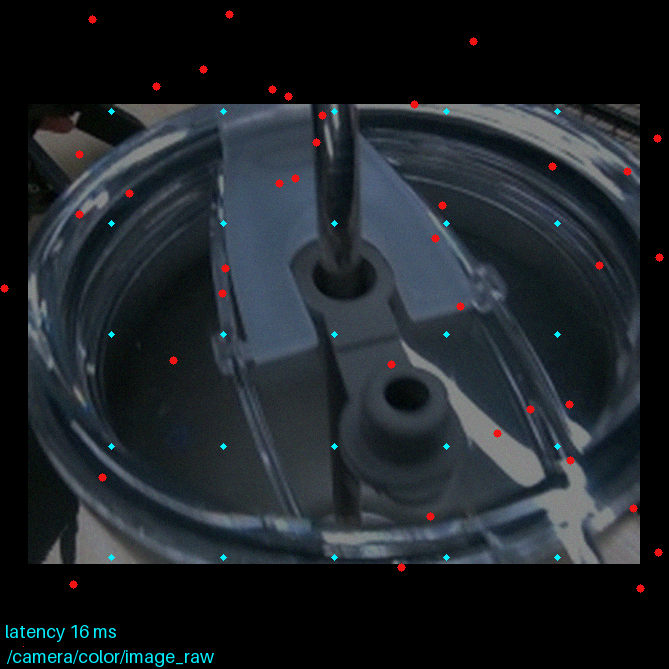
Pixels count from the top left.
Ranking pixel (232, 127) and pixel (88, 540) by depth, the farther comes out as pixel (88, 540).
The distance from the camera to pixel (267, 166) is 0.084m.
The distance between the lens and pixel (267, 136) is 0.084m.
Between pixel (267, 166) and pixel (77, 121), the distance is 0.348m.
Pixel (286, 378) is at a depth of 0.068m.
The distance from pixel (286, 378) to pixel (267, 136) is 0.037m.
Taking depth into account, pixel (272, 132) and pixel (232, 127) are 0.006m apart.
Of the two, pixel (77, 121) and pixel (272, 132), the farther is pixel (77, 121).
